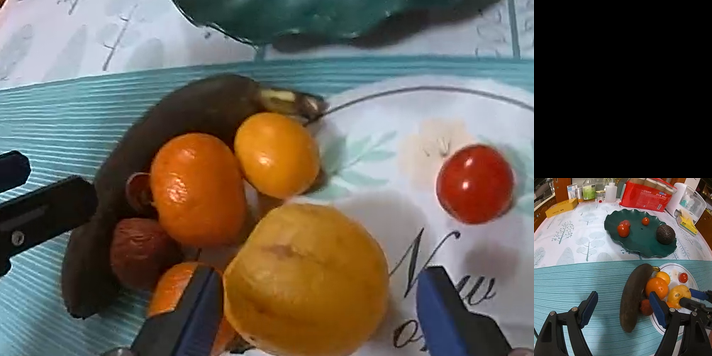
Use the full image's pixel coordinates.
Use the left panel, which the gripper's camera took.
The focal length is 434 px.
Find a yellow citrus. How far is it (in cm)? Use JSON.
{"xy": [307, 283], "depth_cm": 11.4}
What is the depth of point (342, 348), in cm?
12.0
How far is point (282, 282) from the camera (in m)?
0.114
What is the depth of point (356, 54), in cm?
20.2
